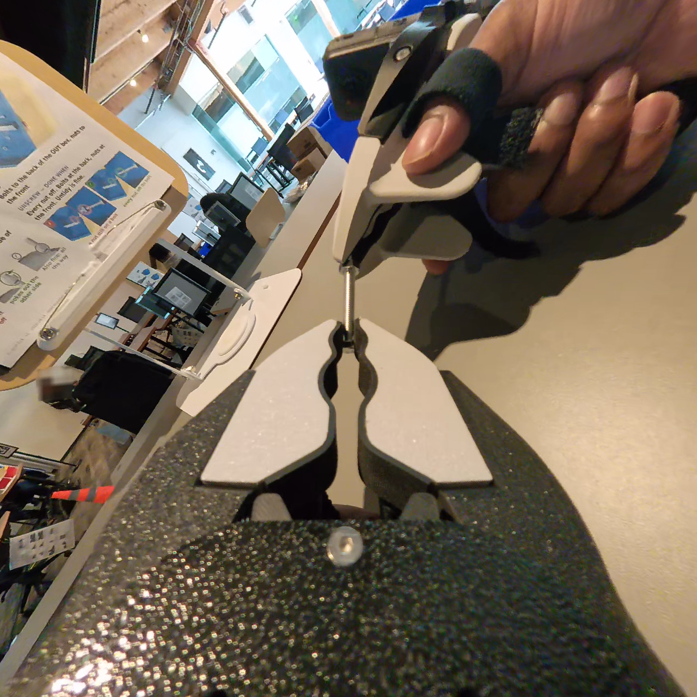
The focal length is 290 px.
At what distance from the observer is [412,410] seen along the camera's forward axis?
0.08 m

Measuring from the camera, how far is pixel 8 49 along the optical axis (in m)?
0.32

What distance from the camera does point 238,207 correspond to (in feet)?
10.93

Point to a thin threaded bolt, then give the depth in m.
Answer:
(349, 298), 0.142 m

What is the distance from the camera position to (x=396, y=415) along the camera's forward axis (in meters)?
0.08

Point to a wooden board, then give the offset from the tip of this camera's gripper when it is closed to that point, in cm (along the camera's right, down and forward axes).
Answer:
(150, 157), offset (-25.5, -23.7, 23.4)

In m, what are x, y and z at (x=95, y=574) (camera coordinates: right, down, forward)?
(-0.043, 0.038, 0.049)

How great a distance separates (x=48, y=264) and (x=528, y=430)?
0.46 meters

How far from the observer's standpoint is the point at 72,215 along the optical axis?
0.33 metres

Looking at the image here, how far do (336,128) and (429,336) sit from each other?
0.948 feet

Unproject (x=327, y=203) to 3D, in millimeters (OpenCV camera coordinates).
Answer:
(-35, -240, 485)

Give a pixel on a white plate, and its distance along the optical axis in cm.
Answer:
[245, 328], 39.0 cm

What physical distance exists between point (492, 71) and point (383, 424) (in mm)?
140

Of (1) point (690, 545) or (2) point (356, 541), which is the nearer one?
(2) point (356, 541)

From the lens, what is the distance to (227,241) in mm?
2380

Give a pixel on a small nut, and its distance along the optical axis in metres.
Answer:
[345, 268], 0.148 metres

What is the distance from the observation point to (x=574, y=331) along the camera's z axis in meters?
0.14

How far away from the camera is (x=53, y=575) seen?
315.7 cm

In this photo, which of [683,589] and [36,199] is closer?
[683,589]

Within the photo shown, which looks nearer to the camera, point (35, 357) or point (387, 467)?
point (387, 467)

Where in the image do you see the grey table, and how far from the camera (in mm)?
(565,415), 124 mm

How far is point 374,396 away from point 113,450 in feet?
19.27
